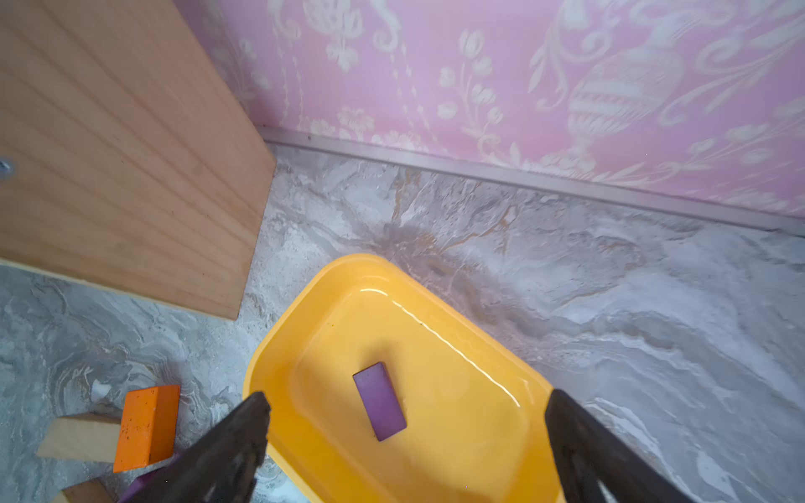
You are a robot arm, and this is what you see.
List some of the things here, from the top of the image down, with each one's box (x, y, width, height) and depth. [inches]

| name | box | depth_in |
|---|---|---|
| yellow plastic tray | [243, 254, 317, 249] | 10.4 |
| purple block | [353, 362, 54, 79] | 10.3 |
| orange block | [113, 385, 67, 88] | 9.7 |
| natural wooden block | [36, 413, 84, 50] | 10.2 |

